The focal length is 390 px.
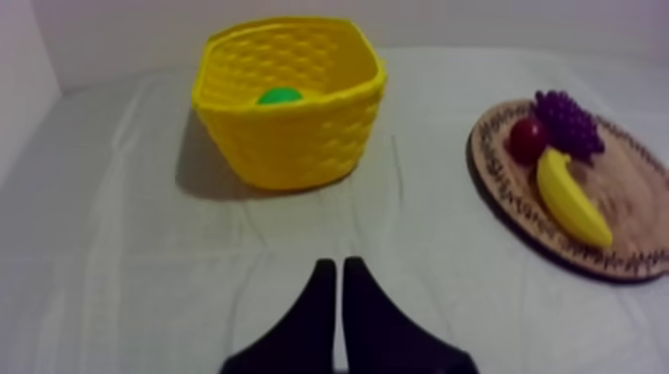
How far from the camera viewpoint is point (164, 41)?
591mm

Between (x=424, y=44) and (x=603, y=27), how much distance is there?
463 mm

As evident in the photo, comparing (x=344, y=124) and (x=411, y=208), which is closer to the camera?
(x=344, y=124)

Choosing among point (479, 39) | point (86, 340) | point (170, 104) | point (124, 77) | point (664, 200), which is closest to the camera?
point (86, 340)

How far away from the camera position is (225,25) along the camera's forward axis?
59.5cm

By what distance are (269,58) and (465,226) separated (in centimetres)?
33.9

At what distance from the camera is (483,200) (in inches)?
15.53

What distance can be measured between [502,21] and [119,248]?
74.1 cm

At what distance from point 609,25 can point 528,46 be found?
0.25m

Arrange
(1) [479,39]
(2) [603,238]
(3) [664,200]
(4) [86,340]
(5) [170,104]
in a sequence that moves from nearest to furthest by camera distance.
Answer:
(4) [86,340] < (2) [603,238] < (3) [664,200] < (5) [170,104] < (1) [479,39]

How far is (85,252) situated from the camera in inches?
13.45

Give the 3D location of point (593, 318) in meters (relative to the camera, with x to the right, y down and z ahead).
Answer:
(0.238, 0.118, 0.279)

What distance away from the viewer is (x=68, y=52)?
21.81 inches

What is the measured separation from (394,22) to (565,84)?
0.34m

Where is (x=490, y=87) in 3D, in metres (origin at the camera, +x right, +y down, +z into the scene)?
(0.255, -0.169, 0.578)

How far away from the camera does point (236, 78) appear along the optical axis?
49.3 cm

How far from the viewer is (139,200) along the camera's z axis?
399 mm

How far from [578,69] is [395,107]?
1.516 ft

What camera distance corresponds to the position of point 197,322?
0.959ft

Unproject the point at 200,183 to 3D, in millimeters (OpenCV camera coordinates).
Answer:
(-151, -8, 418)

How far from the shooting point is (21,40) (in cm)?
45.8

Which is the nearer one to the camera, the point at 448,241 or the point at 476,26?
the point at 448,241

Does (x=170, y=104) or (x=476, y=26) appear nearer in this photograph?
(x=170, y=104)
